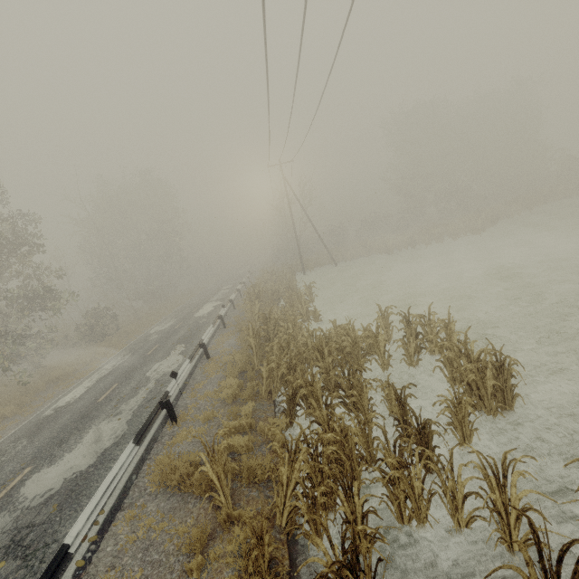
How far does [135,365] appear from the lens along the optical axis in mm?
15531

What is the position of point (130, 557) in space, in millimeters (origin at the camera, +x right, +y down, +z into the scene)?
(-2849, 4814, 5195)

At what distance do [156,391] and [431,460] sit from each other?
400 inches

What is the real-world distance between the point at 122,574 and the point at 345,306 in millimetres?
15272

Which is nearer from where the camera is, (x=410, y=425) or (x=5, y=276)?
(x=410, y=425)

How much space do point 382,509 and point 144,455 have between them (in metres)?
6.23

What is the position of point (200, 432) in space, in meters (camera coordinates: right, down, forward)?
(-2.53, 4.08, 8.23)

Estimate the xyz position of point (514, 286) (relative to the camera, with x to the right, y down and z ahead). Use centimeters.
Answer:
(1046, -15, 1347)

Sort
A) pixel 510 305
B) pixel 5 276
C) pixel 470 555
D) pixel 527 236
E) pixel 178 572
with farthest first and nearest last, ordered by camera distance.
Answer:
pixel 527 236, pixel 5 276, pixel 510 305, pixel 178 572, pixel 470 555

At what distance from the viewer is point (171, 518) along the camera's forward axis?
5.76 meters

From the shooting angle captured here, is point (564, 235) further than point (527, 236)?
No

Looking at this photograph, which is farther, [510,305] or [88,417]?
[510,305]

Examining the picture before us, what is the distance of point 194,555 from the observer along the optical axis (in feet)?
16.1

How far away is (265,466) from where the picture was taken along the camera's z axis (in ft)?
19.6

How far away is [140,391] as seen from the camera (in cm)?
1197

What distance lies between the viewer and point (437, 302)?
47.2 feet

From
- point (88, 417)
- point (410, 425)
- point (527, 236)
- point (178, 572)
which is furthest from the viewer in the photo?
point (527, 236)

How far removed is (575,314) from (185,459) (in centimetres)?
1272

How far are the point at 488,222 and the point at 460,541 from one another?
101 ft

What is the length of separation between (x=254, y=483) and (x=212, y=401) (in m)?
4.35

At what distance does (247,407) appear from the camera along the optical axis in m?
8.11
